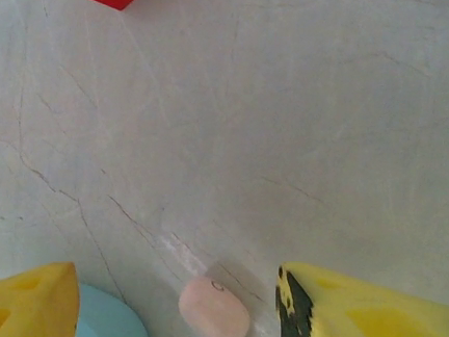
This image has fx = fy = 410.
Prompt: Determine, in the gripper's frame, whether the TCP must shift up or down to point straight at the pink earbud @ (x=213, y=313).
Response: down

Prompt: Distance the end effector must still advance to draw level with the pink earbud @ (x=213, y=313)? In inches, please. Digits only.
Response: 0.5

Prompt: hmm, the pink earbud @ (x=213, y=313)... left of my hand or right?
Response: right

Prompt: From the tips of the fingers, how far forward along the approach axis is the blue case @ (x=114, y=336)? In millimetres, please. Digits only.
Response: 17

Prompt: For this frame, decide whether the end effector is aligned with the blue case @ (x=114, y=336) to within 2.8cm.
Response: No

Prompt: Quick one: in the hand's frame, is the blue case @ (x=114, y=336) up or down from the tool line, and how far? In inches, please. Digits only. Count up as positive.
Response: -1.6

